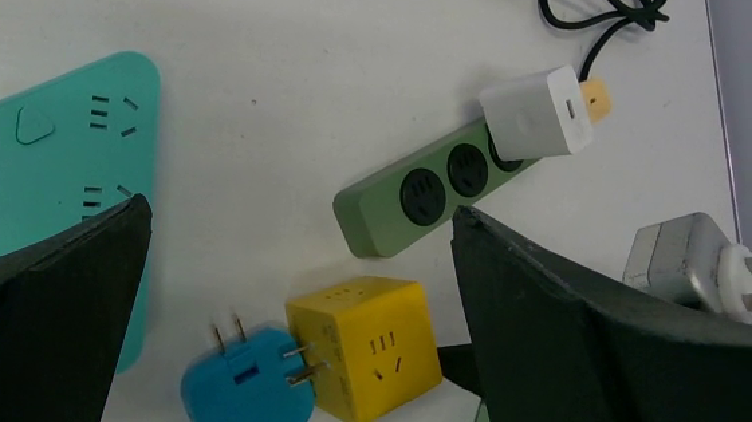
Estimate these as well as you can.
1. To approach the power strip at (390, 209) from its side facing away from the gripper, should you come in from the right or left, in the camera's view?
right
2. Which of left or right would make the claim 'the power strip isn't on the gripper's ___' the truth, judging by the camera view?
left
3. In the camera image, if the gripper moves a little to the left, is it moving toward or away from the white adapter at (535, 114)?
away from
